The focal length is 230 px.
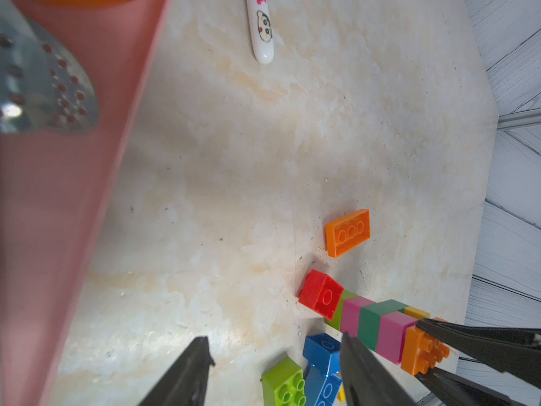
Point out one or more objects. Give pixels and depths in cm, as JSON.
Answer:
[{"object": "white spoon handle", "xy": [262, 49], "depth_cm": 16.4}]

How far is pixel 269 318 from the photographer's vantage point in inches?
7.53

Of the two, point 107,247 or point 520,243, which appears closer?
point 107,247

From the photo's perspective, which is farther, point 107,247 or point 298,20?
point 298,20

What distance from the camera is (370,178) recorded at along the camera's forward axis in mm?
275

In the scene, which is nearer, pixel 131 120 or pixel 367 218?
pixel 131 120

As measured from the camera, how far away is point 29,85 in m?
0.06

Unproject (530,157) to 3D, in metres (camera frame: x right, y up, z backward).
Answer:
(0.704, 0.117, -0.624)

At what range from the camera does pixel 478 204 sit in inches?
23.76

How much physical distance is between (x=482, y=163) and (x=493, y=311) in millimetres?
377

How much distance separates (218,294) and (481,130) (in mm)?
731

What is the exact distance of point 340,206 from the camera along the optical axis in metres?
0.24

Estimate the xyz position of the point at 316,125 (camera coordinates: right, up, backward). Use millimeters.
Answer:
(43, 67, -215)

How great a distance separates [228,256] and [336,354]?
13.9 centimetres

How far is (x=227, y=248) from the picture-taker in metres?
0.16

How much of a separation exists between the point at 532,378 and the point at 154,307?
0.23 meters

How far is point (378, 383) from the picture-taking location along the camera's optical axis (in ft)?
0.21

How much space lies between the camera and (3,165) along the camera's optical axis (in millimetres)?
96
